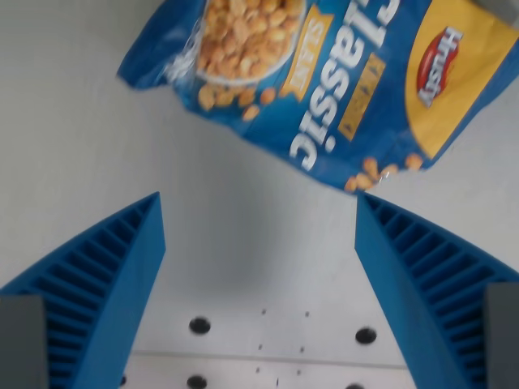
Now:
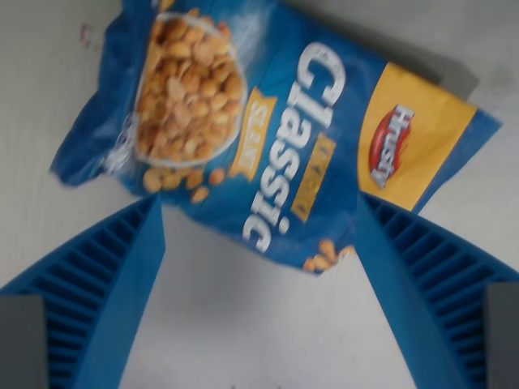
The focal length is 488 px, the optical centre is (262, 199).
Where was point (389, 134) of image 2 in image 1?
[438, 55]
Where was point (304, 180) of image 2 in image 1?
[352, 100]
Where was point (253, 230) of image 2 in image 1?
[300, 148]
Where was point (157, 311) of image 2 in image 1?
[199, 231]
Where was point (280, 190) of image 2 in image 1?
[328, 109]
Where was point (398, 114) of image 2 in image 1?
[448, 36]
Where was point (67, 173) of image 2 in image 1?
[135, 77]
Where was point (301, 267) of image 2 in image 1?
[342, 187]
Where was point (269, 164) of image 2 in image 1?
[320, 83]
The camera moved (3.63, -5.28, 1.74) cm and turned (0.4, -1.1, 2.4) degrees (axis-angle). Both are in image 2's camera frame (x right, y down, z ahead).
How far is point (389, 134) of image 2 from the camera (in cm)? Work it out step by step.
In image 1: (438, 55)
Lens distortion: small
With the camera's turn undone = (438, 55) rotated by (-0.4, 1.1, -2.4) degrees = (442, 50)
Shift in y = 50 − 134 = -84 px
Pixels from centre = 50 − 199 = -149 px
Depth = (focal length × move down − pixels from centre × move ahead) / shift = (488 × (-5.28) − (-149) × 1.74) / (-84) = (-2576.64 − (-259.26)) / (-84) = -2317.38 / (-84) = 27.6 cm
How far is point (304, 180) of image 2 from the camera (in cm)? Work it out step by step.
In image 1: (352, 100)
Lens distortion: small
With the camera's turn undone = (352, 100) rotated by (-0.4, 1.1, -2.4) degrees = (357, 99)
Shift in y = 99 − 180 = -81 px
Pixels from centre = 99 − 199 = -100 px
Depth = (focal length × move down − pixels from centre × move ahead) / shift = (488 × (-5.28) − (-100) × 1.74) / (-81) = (-2576.64 − (-174)) / (-81) = -2402.64 / (-81) = 29.7 cm
